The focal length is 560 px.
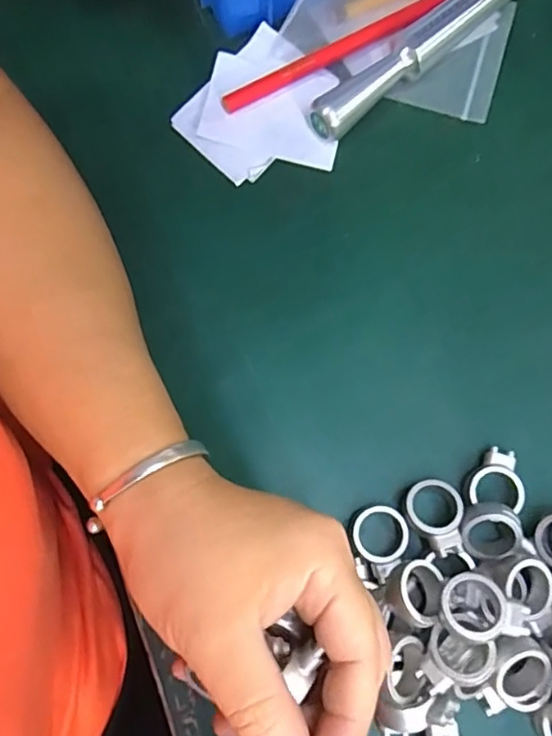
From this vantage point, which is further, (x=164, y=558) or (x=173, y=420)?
(x=173, y=420)

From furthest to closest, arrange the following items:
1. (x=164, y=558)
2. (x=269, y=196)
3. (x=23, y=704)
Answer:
(x=269, y=196), (x=23, y=704), (x=164, y=558)

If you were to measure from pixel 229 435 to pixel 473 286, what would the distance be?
0.14 m

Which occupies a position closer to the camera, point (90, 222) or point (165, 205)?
point (90, 222)

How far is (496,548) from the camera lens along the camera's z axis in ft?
0.83

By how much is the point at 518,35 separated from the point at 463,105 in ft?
0.18

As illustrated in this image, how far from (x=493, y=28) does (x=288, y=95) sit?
0.406 feet

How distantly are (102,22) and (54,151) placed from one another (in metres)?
0.12

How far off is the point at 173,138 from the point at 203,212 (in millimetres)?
45

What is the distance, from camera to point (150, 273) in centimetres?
29.6

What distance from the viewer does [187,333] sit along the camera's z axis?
286 mm

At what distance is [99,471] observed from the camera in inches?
7.98

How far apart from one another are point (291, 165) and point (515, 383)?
0.16 m

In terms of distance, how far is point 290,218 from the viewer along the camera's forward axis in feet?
0.97

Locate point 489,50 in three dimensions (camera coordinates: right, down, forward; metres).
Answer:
(0.118, -0.175, 0.311)

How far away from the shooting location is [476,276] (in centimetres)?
28.4

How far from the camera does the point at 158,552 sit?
18.6 centimetres

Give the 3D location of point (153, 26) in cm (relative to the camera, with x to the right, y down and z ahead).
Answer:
(-6.8, -19.0, 31.7)

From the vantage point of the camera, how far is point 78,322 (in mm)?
219

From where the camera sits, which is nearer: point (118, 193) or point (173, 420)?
point (173, 420)

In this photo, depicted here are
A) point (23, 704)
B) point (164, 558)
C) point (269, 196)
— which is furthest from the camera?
point (269, 196)

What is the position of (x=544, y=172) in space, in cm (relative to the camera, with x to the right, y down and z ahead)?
(14.4, -10.5, 30.1)

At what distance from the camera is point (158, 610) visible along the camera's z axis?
18.1 centimetres
